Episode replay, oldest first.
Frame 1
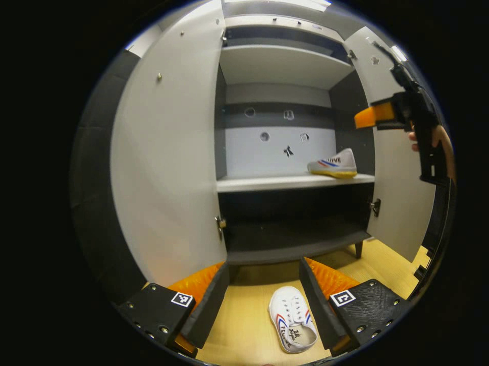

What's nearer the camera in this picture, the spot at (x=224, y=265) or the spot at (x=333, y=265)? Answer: The spot at (x=224, y=265)
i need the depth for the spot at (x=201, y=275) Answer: 11.3 centimetres
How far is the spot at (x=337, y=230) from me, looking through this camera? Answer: 49.2 centimetres
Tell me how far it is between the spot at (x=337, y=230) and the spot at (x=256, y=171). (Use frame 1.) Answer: 43.6 centimetres
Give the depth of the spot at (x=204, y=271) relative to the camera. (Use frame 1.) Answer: 11.9 centimetres
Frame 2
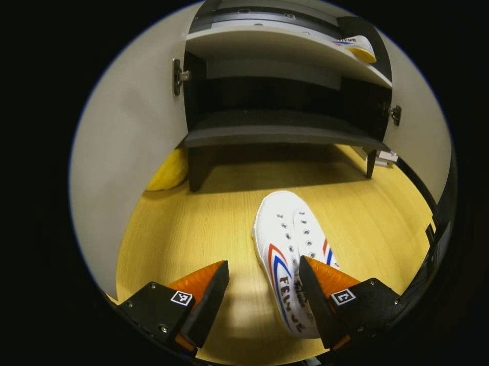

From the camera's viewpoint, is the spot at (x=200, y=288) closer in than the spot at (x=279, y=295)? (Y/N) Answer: Y
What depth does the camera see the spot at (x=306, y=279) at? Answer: 10.7 centimetres
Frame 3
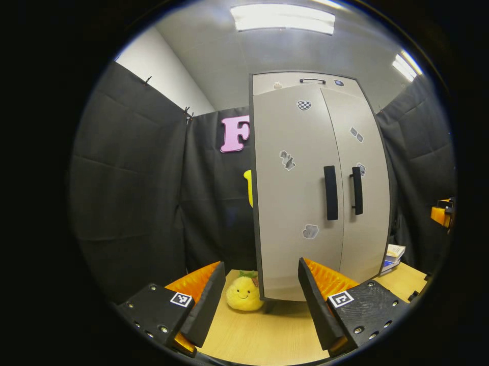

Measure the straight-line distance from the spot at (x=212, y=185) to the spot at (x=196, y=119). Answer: 69.2 centimetres
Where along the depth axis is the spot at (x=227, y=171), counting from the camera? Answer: 116.9 centimetres
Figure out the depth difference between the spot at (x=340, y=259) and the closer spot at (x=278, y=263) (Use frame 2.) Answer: 3.9 centimetres
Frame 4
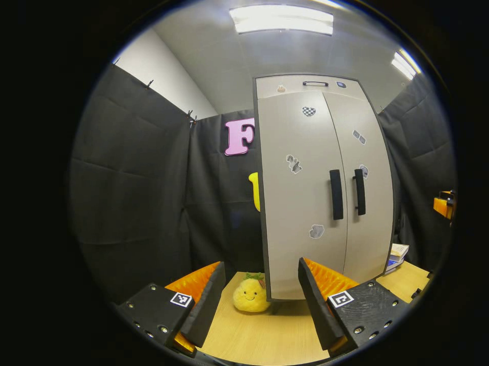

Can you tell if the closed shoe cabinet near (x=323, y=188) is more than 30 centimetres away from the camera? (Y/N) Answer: Y
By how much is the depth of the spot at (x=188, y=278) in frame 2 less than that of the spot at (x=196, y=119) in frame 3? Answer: 118.8 centimetres
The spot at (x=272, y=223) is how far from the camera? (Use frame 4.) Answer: 45.8 centimetres
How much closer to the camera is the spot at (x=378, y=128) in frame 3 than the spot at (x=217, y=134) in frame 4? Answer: 87.5 centimetres
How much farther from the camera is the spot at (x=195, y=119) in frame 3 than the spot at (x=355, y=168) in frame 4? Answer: 88.4 centimetres
